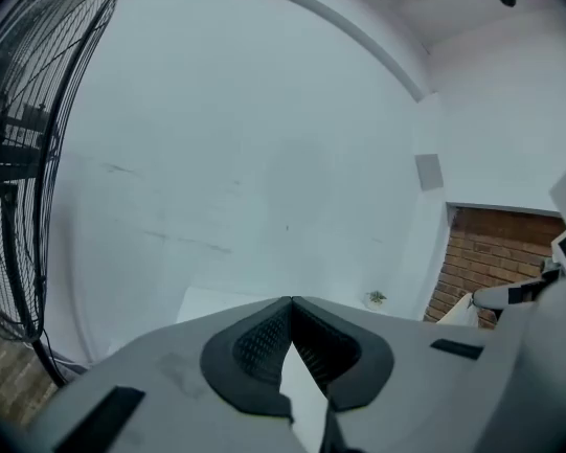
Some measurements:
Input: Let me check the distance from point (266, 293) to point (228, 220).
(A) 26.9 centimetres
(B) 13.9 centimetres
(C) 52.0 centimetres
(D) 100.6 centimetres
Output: (A) 26.9 centimetres
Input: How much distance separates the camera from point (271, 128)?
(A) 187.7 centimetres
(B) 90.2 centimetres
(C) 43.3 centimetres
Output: (C) 43.3 centimetres
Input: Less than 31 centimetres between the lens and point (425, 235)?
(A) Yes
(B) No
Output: (B) No
